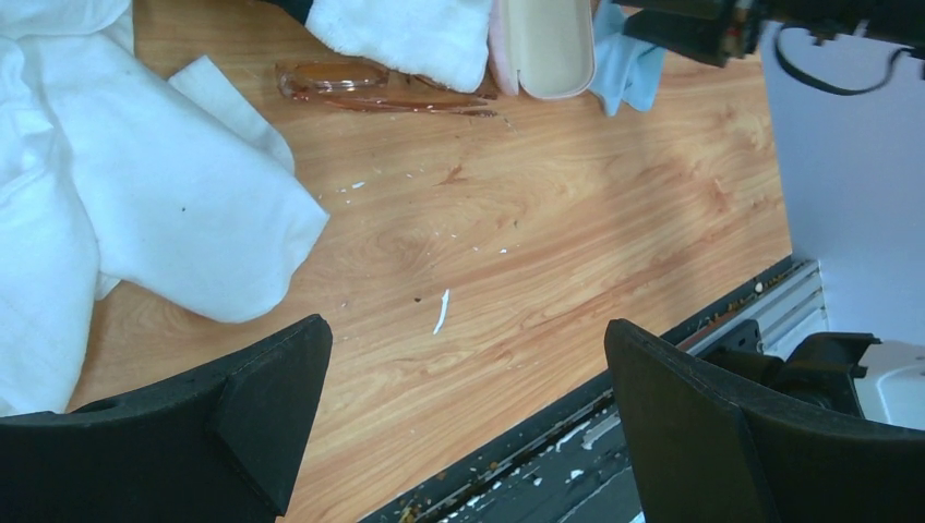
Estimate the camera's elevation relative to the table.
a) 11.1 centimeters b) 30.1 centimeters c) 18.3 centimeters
b
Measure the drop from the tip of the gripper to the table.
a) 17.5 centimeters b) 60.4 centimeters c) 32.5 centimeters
a
